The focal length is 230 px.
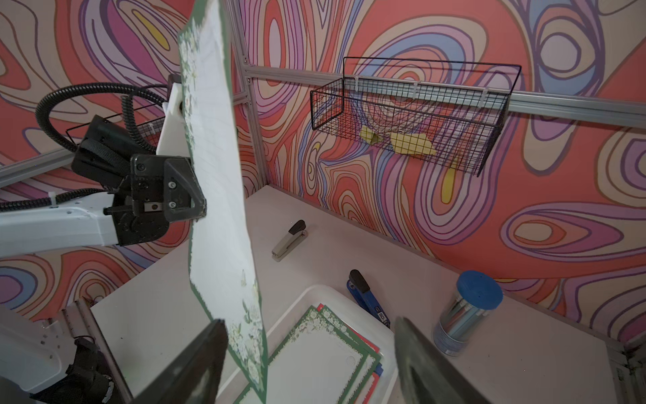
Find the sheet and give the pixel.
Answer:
(220,157)

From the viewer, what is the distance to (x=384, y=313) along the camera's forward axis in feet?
1.830

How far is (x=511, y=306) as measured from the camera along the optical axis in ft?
1.928

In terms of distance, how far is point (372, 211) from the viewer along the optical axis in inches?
32.39

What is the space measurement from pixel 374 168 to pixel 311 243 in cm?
32.0

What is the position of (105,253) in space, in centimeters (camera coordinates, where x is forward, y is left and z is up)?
(68.0, 62.1, -14.4)

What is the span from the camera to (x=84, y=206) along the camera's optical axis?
29.8 cm

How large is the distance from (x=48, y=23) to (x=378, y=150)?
2.674ft

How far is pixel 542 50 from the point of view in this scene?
15.77 inches

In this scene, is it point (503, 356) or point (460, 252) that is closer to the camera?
point (503, 356)

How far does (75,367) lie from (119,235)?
0.943ft

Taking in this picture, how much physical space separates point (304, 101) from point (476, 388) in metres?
0.833

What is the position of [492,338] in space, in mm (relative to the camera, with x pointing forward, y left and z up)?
(535, -429, -302)

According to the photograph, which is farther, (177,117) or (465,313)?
(465,313)

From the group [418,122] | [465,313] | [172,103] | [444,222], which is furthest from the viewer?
[444,222]

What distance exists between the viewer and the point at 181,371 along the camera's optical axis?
68 mm

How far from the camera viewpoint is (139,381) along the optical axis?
1.645 feet

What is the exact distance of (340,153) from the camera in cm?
79.4
